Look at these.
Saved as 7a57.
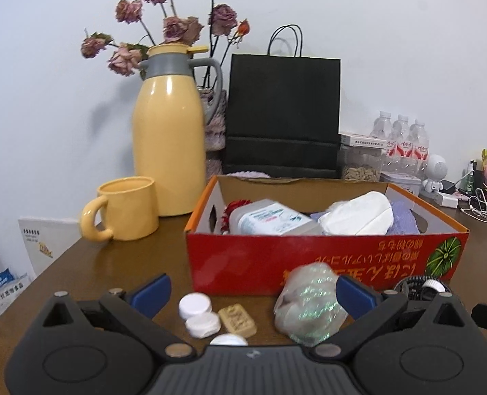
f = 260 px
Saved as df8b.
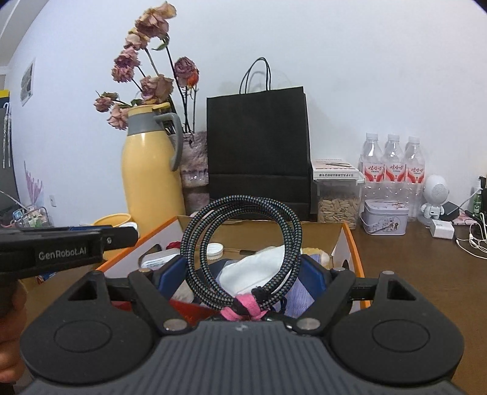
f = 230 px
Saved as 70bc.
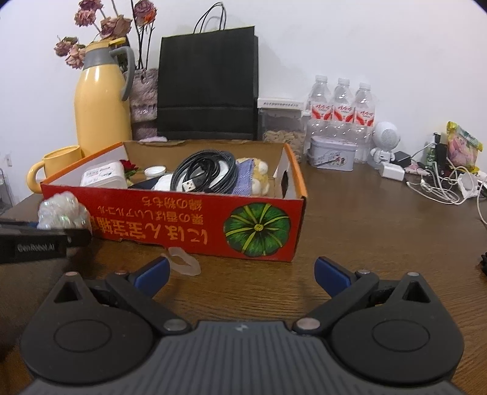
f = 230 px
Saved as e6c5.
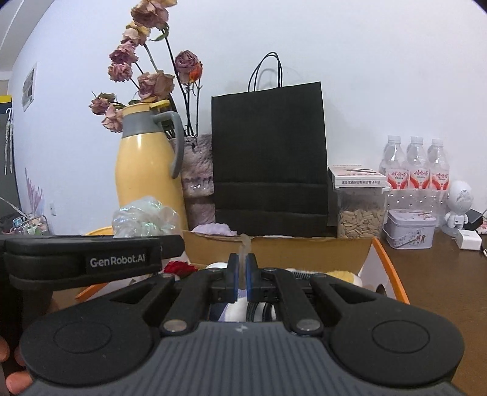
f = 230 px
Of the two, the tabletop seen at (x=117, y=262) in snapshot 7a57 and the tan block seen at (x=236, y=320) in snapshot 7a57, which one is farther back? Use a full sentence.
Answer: Of the tabletop seen at (x=117, y=262) in snapshot 7a57 and the tan block seen at (x=236, y=320) in snapshot 7a57, the camera is farther from the tabletop.
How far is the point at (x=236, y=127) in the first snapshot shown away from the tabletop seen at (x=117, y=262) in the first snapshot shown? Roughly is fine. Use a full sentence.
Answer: Going straight from the point at (x=236, y=127) in the first snapshot shown to the tabletop seen at (x=117, y=262) in the first snapshot shown covers 39 cm.
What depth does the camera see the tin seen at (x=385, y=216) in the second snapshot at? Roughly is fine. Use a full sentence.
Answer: The z-distance from the camera to the tin seen at (x=385, y=216) in the second snapshot is 43 cm.
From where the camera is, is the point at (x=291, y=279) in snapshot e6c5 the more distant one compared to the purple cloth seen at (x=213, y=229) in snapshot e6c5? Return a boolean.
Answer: false
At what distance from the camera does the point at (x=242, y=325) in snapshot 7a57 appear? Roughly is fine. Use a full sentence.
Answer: The point at (x=242, y=325) in snapshot 7a57 sits 19 cm from the camera.
